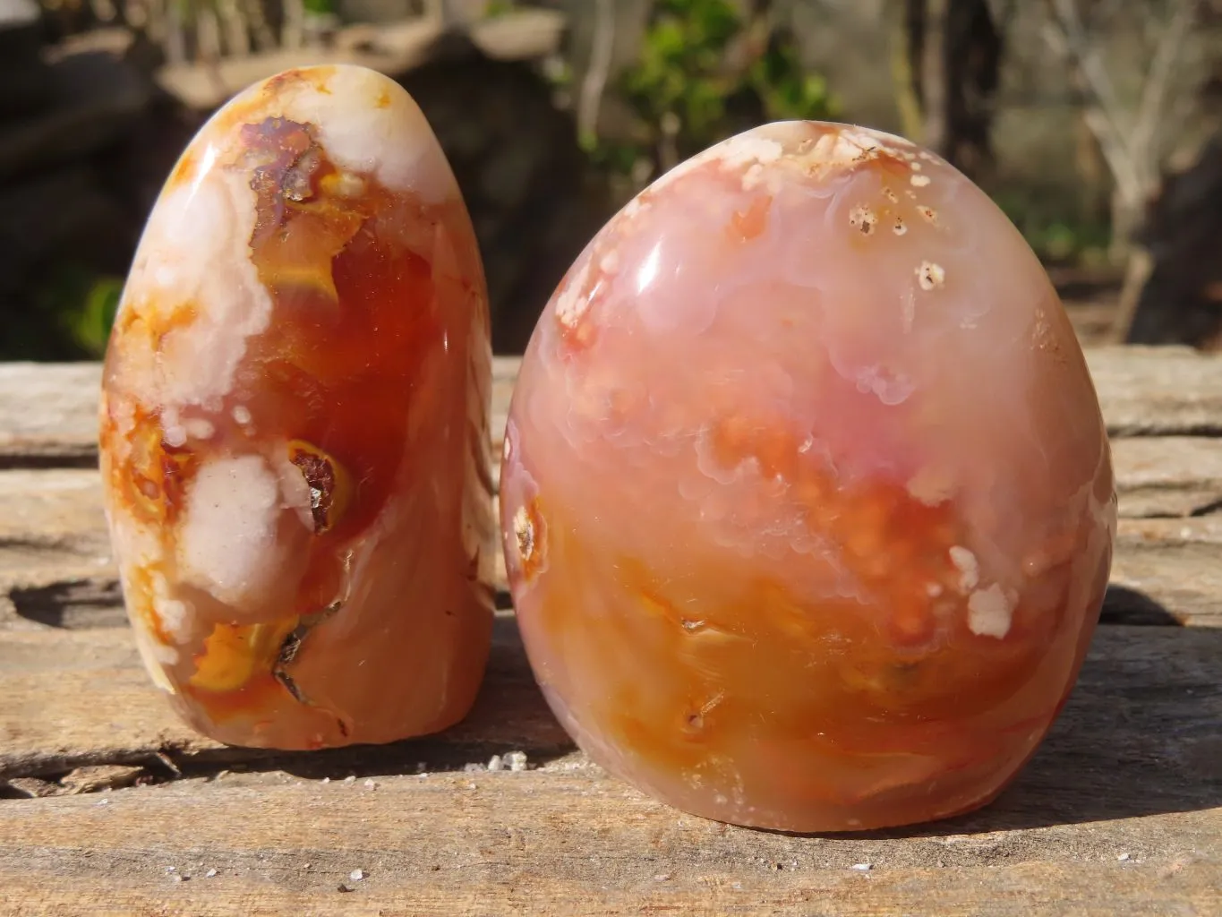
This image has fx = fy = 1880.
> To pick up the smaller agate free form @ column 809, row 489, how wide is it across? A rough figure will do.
roughly 7 cm
